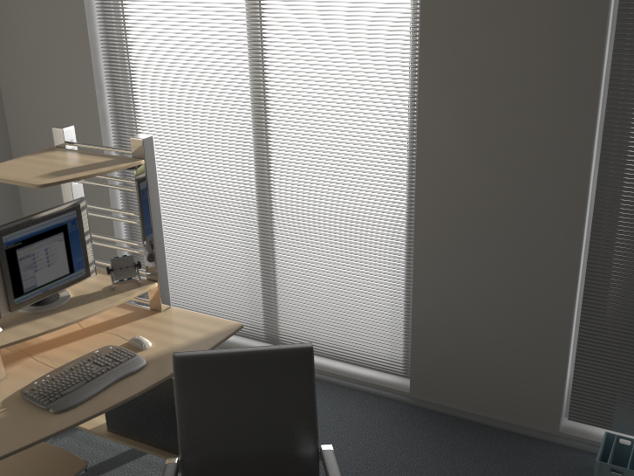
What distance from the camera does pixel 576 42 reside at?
3.19m

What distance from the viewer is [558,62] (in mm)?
3251

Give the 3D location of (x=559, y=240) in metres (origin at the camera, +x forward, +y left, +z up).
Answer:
(3.50, -1.10, -0.01)

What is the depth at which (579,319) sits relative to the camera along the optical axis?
3730 mm

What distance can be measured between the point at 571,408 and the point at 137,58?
3.08 metres

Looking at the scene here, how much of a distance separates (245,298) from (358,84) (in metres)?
1.52

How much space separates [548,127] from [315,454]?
1.73 meters

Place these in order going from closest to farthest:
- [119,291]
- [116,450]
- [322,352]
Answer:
[119,291], [116,450], [322,352]

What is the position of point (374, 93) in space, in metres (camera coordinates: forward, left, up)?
(3.78, -0.28, 0.70)

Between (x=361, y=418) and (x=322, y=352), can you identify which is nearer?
(x=361, y=418)

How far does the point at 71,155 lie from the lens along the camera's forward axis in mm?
3463

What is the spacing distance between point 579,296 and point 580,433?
70cm

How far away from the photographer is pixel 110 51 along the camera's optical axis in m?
4.47

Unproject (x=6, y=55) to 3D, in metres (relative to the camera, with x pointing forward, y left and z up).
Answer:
(4.80, 1.90, 1.12)

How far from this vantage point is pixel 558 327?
3643mm

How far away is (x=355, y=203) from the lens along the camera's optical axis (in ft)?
13.2

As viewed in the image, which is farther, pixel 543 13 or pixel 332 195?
pixel 332 195

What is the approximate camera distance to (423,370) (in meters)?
4.10

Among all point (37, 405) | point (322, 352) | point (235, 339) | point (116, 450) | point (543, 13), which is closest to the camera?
point (37, 405)

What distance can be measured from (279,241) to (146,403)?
1233 millimetres

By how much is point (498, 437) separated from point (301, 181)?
1.67 metres

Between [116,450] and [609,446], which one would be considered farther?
[116,450]

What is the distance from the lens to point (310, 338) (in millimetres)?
4470
